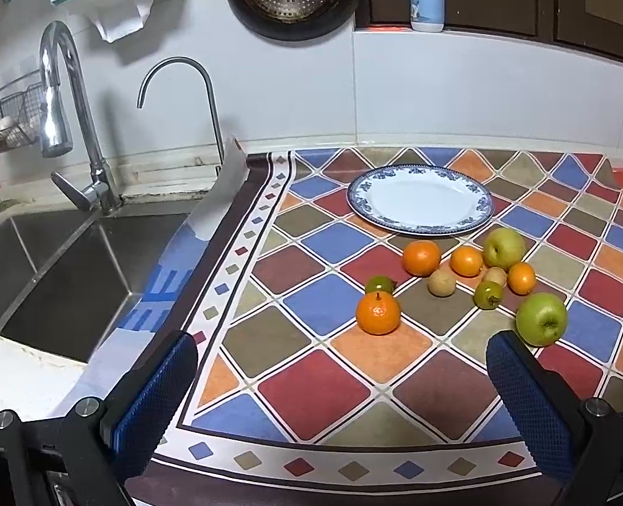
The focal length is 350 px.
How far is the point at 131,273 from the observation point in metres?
0.465

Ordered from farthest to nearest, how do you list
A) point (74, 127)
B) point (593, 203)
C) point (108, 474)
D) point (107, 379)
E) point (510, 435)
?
point (74, 127), point (593, 203), point (107, 379), point (510, 435), point (108, 474)

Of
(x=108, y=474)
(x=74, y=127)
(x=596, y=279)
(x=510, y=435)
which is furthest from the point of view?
(x=74, y=127)

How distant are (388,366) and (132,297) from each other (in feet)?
1.091

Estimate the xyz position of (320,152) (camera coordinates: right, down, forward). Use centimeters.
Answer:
(1.5, -17.5, 59.6)

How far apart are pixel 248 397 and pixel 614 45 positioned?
0.914m

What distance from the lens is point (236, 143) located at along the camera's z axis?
22.56 inches

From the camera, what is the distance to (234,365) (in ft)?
0.971

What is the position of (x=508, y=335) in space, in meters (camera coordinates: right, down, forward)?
(0.061, 0.027, 0.095)

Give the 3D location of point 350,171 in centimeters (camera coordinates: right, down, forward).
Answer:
(6.7, -14.3, 60.0)

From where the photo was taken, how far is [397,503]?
183 millimetres

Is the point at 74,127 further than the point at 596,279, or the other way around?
the point at 74,127

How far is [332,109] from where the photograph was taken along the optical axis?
575 millimetres

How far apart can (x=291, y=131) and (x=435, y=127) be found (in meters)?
0.260

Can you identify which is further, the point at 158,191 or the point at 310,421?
the point at 158,191

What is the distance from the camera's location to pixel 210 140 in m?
0.631

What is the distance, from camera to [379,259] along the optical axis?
401 millimetres

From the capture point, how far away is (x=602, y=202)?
0.454m

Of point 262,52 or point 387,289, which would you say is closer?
point 387,289

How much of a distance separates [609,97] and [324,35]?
58.4cm

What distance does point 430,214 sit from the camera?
0.466 m

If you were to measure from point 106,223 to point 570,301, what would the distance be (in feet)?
2.435

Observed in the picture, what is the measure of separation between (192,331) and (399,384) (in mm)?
202
